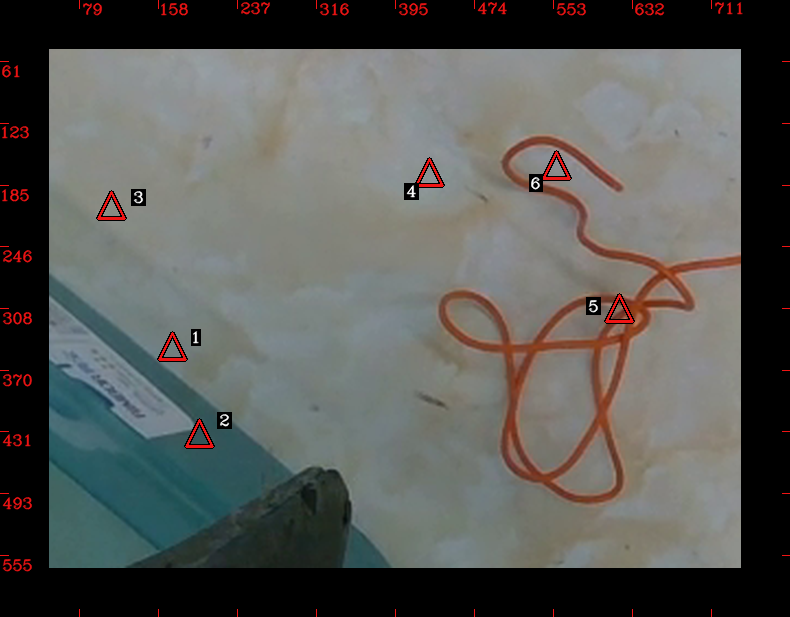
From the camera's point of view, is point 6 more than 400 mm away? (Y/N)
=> N.
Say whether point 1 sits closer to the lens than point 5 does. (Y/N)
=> N.
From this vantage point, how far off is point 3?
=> It's 288 mm away.
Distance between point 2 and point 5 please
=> My estimate is 110 mm.
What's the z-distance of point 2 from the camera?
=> The depth is 251 mm.
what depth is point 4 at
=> 253 mm, roughly.
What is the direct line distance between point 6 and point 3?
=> Best guess: 126 mm.
